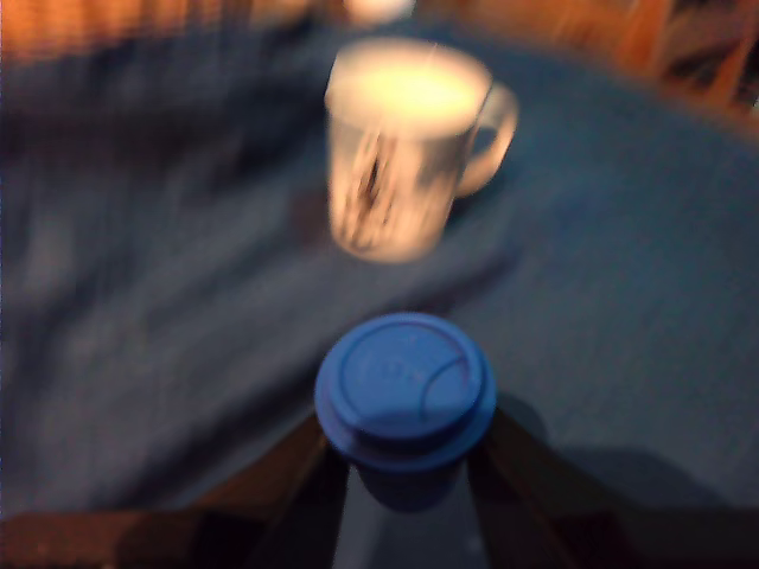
Relative to the camera, the cup seen at (404, 397) sits at a depth of 0.097 m.
Relative to the camera, the wrinkled blue cloth sits at a depth of 0.251 m.
The real width of the cup seen at (404, 397) is roughly 0.034 m.
The distance of the wrinkled blue cloth seen at (180, 291) from the cup seen at (404, 397) is about 0.184 m.
